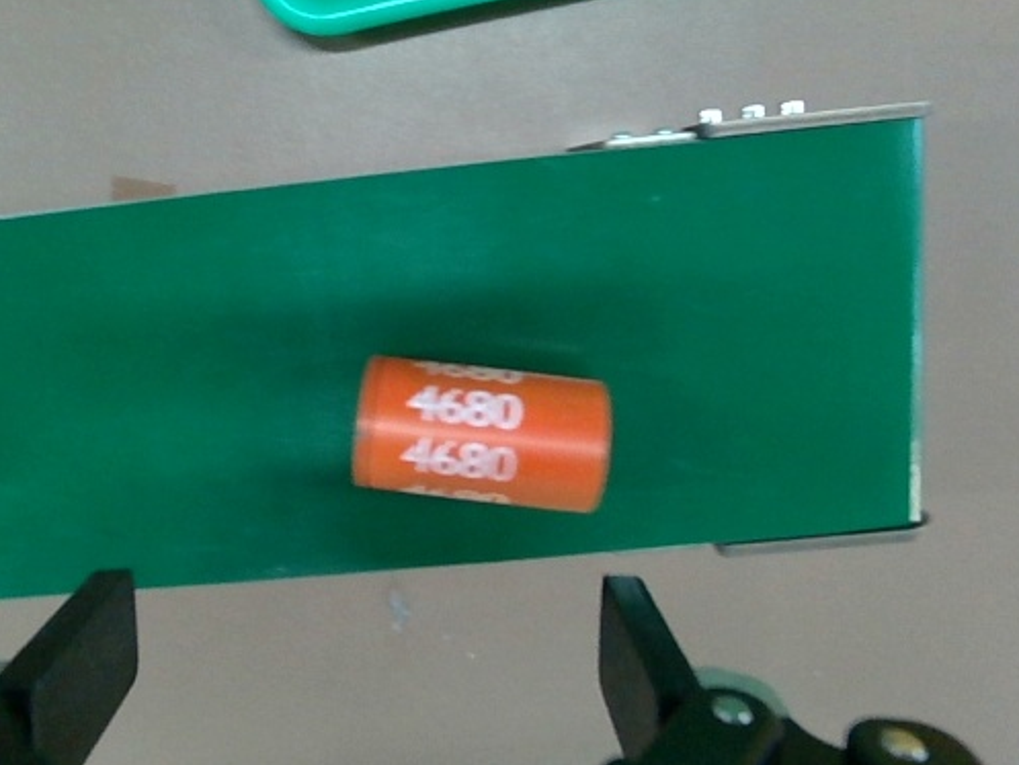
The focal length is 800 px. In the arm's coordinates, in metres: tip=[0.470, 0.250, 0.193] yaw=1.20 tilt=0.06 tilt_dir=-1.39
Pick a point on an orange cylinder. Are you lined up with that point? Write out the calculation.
Orange cylinder: pixel (484, 435)
Going straight down, the gripper lands at: (404, 459)
Gap right in the picture ≈ 0.025 m
Gap up in the picture ≈ 0.007 m
Picture right, in the arm's axes = (cos(yaw), sin(yaw)) = (cos(1.20), sin(1.20)) = (0.362, 0.932)
Picture up, in the arm's axes = (-sin(yaw), cos(yaw)) = (-0.932, 0.362)
Move = gap right × picture right + gap up × picture up = 0.025 × (0.362, 0.932) + 0.007 × (-0.932, 0.362) = (0.003, 0.026) m
New position = tip + move = (0.470, 0.250) + (0.003, 0.026) = (0.473, 0.276) m
Length of the move = √(0.003² + 0.026²) = 0.026 m
Lined up (within 0.02 m)? 0.026 ≥ 0.02, so no
